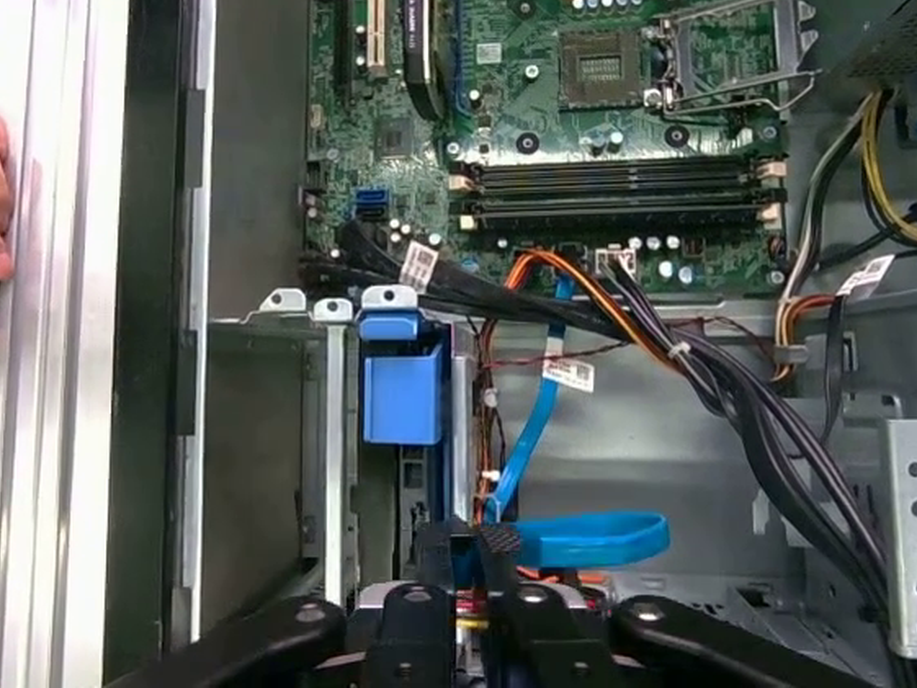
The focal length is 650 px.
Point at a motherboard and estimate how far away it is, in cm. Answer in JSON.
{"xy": [568, 79], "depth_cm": 34.0}
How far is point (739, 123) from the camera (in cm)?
32.1
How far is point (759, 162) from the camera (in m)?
0.309
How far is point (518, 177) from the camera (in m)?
0.334
